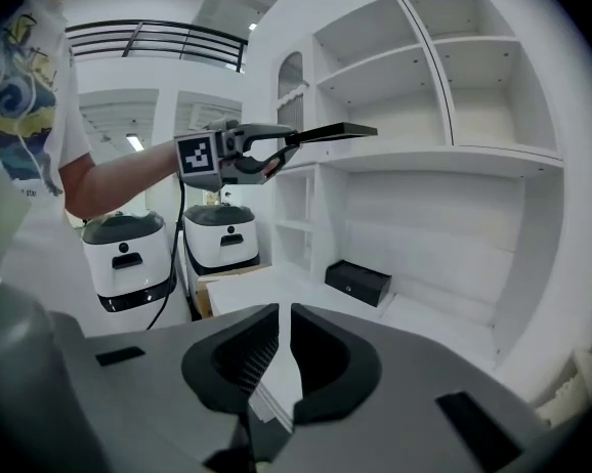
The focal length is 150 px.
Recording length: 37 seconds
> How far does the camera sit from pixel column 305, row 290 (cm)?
61.7
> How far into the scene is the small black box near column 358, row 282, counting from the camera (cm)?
55.4
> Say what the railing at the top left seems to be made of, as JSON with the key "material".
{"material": "metal"}
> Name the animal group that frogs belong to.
Frogs are amphibians.
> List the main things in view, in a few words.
Grippers, an arm, white shelves, a black box, white-and-black machines
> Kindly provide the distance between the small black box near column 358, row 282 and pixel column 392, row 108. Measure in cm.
70.5
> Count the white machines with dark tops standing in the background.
There are two white machines with dark tops.
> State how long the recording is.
The recording is 37 seconds long.
